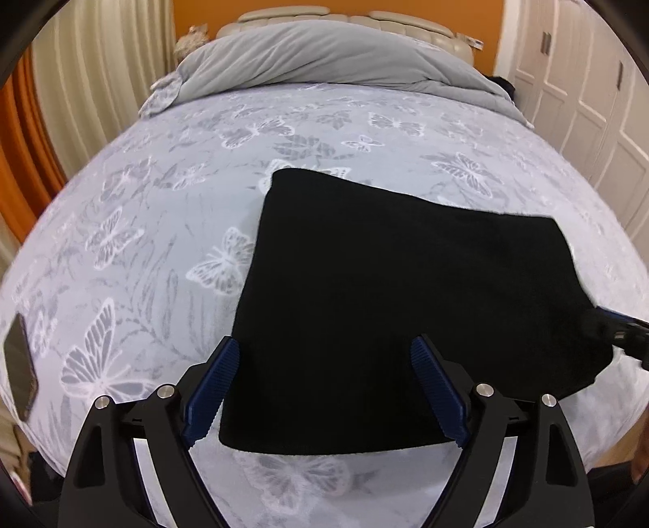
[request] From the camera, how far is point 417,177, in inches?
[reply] 12.2 inches
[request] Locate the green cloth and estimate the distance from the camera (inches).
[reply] not in frame
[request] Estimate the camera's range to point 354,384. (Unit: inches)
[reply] 4.8 inches
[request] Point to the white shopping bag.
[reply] not in the image
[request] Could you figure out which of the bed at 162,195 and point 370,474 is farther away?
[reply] the bed at 162,195
